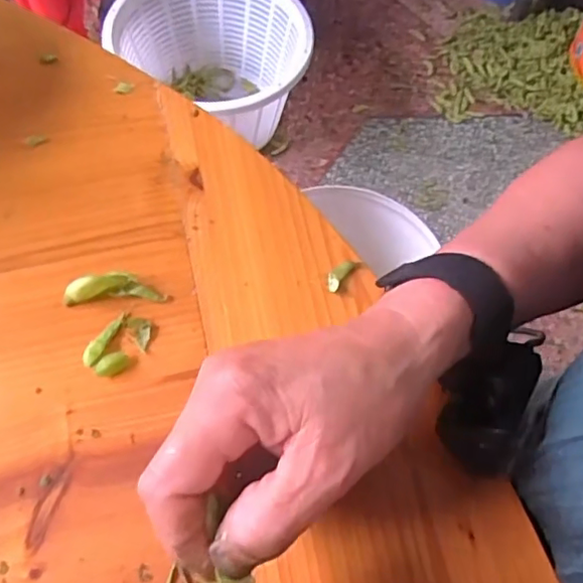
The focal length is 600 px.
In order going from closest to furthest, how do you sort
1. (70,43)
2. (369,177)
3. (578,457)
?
1. (578,457)
2. (70,43)
3. (369,177)

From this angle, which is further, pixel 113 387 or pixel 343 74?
pixel 343 74

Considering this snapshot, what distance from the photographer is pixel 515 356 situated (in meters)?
0.292

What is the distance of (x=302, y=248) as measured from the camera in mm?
351

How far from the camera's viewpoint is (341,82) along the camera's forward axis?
4.805 feet

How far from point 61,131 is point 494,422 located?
0.308 metres

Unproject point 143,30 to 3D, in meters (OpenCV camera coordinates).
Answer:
(-0.313, -0.551, 1.265)

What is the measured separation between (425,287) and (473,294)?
3.1 centimetres

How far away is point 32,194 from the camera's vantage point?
35.7 centimetres

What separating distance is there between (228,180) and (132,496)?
0.625 ft

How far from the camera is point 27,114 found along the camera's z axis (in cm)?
38.5

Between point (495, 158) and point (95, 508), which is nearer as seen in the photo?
point (95, 508)

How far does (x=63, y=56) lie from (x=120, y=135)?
8.7 cm

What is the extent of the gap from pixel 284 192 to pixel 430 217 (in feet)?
3.235

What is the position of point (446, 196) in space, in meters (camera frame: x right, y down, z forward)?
(0.344, -0.210, 1.327)

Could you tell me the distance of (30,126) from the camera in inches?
14.99

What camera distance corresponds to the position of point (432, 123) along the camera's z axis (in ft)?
4.688

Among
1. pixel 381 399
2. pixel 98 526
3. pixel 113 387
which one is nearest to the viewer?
pixel 381 399

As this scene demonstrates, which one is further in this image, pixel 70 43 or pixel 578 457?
pixel 70 43

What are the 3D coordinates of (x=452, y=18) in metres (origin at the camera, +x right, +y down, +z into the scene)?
(0.436, -0.739, 1.622)

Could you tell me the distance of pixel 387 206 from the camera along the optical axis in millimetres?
860

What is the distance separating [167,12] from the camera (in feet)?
4.180

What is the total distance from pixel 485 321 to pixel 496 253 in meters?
0.032
